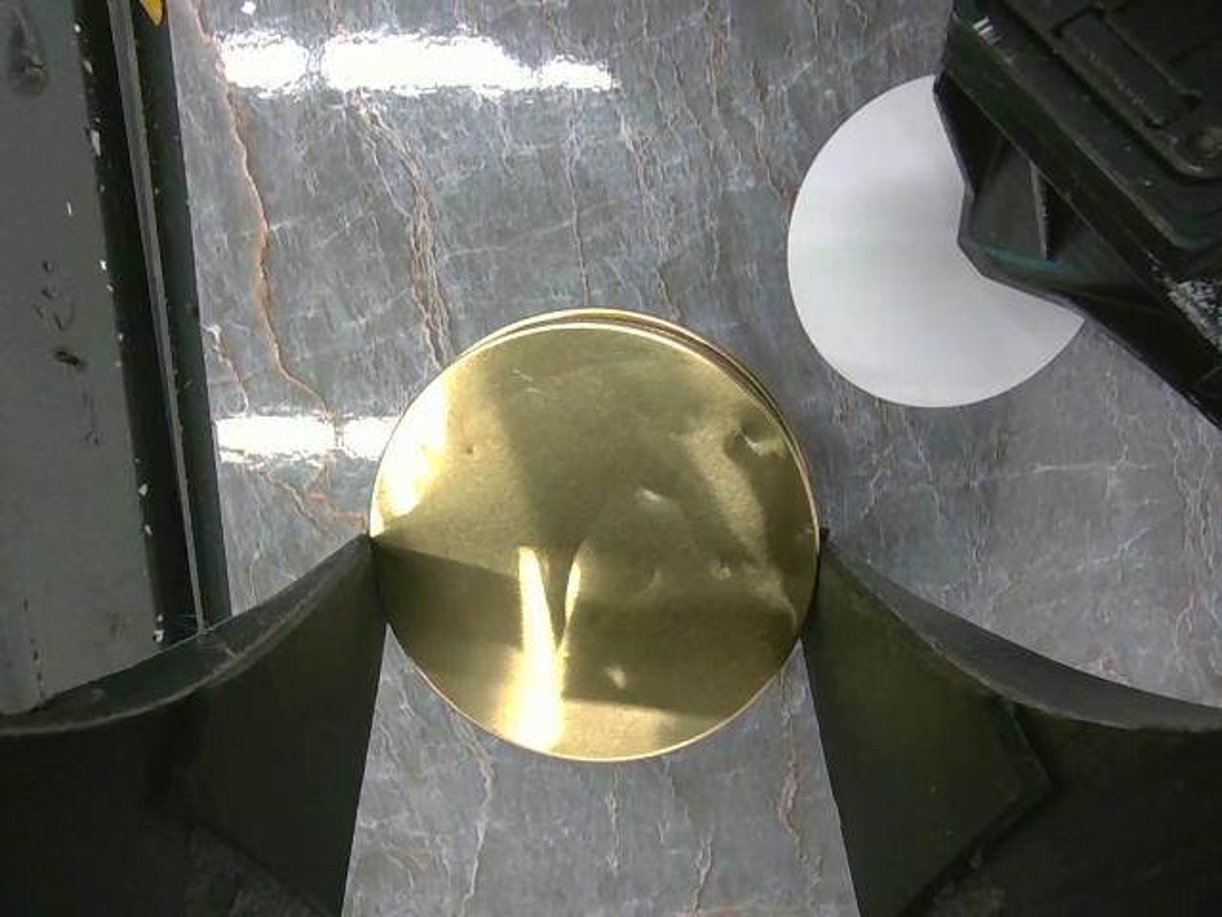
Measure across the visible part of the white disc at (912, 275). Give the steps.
Physical size ≈ 7.8 cm
Opposite edges: (829, 141), (987, 396)
Apparent size = sqrt((987 - 829)^2 + (396 - 141)^2) = 300 px
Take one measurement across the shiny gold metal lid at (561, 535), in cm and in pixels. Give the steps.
Physical size ≈ 7.9 cm
Opposite edges: (375, 535), (816, 535)
Apparent size = 816 - 375 = 441 px
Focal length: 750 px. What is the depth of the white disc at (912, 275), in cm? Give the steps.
Depth = focal length * physical size / apparent size = 750 * 7.8 / 300 = 19.5 cm
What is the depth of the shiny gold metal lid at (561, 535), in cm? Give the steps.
Depth = focal length * physical size / apparent size = 750 * 7.9 / 441 = 13.4 cm
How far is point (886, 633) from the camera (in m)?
0.102
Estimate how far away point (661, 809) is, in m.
0.229
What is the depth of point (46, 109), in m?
0.182
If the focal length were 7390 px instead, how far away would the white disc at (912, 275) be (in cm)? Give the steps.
Depth = focal length * physical size / apparent size = 7390 * 7.8 / 300 = 192.1 cm
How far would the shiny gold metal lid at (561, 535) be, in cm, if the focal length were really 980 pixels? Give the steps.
Depth = focal length * physical size / apparent size = 980 * 7.9 / 441 = 17.6 cm
